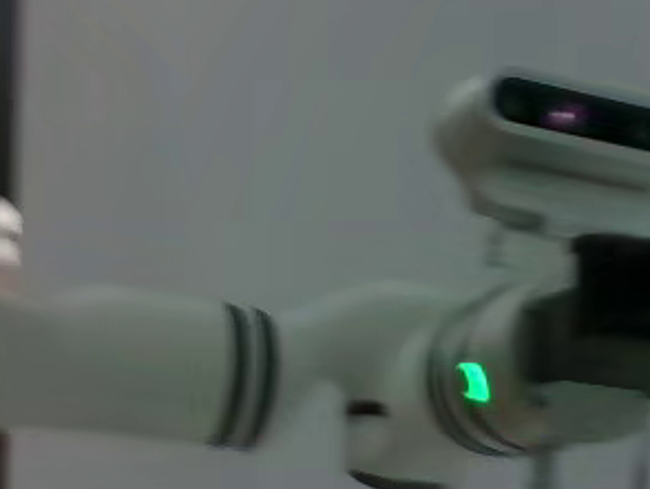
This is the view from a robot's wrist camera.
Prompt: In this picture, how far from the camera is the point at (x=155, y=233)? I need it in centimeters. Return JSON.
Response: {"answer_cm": 81.5}

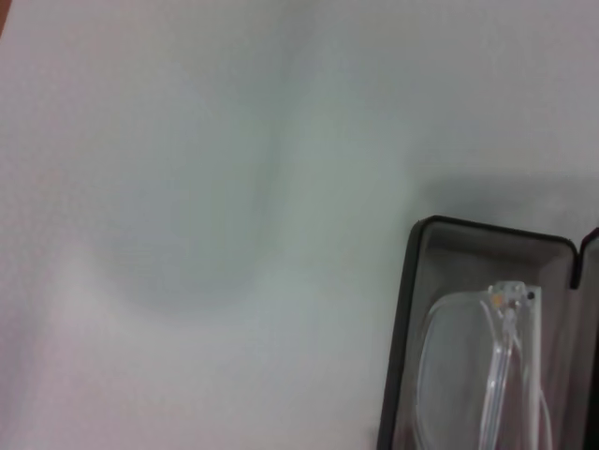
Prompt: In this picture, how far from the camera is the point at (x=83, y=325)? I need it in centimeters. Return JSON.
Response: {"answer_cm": 23.0}

